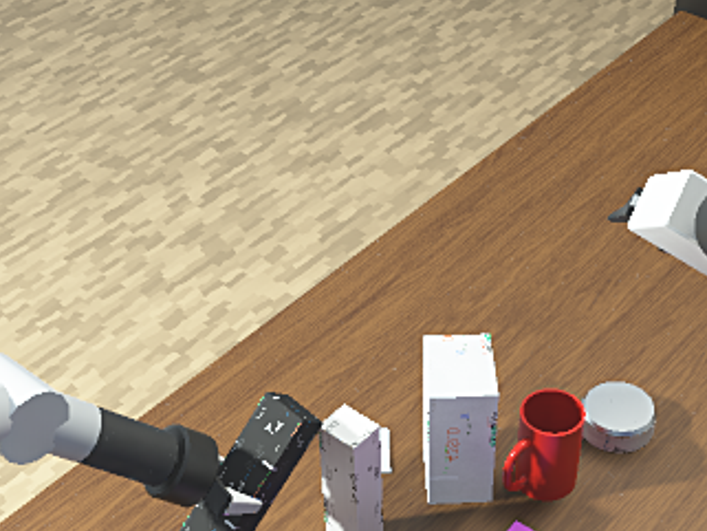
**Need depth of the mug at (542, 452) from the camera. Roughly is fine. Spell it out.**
one hundred twenty-seven centimetres

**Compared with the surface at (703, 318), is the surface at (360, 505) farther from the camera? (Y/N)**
N

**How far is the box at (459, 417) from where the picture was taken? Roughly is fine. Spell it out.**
one hundred twenty-three centimetres

